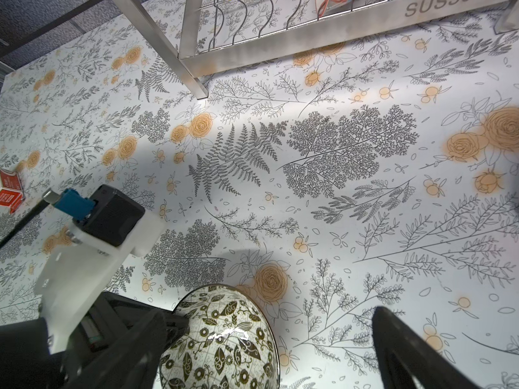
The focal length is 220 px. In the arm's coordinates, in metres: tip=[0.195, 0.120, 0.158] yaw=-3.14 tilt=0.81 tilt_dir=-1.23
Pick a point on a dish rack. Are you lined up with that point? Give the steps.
Dish rack: pixel (200, 54)
Going straight down, the gripper lands at: (314, 288)
Gap right in the image: about -0.121 m
Gap up in the image: about 0.261 m
Image right, in the arm's axes = (cos(yaw), sin(yaw)) = (cos(-3.14), sin(-3.14)) = (-1.000, -0.002)
Image up, in the arm's axes = (-sin(yaw), cos(yaw)) = (0.002, -1.000)
Move = gap right * image right + gap up * image up = -0.121 * (-1.000, -0.002) + 0.261 * (0.002, -1.000) = (0.122, -0.261) m
Target = tip + move = (0.195, 0.120) + (0.122, -0.261) = (0.317, -0.141) m
Length of the move = sqrt(0.122^2 + (-0.261)^2) = 0.288 m
Lined up (within 0.02 m)? 0.288 >= 0.02, so no
